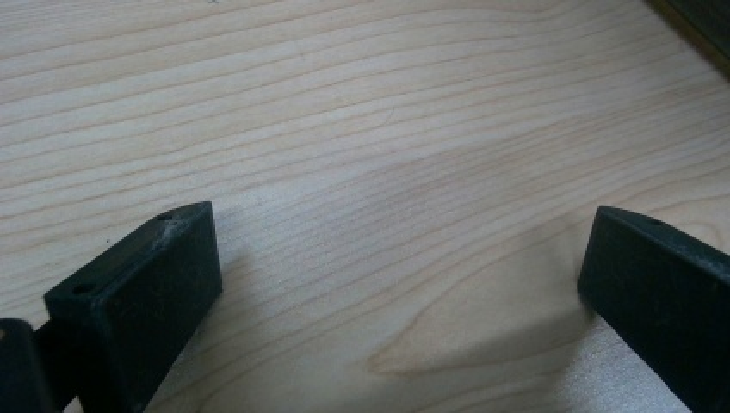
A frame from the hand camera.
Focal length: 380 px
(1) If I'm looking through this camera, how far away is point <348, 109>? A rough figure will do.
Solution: Its depth is about 12 cm.
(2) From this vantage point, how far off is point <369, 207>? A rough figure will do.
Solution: Its depth is about 11 cm.
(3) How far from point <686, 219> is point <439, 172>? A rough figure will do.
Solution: Looks like 7 cm.
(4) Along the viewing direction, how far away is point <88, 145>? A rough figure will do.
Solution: Close to 12 cm.
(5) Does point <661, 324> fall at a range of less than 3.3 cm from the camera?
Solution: Nope.
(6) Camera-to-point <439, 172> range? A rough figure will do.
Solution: 11 cm from the camera.
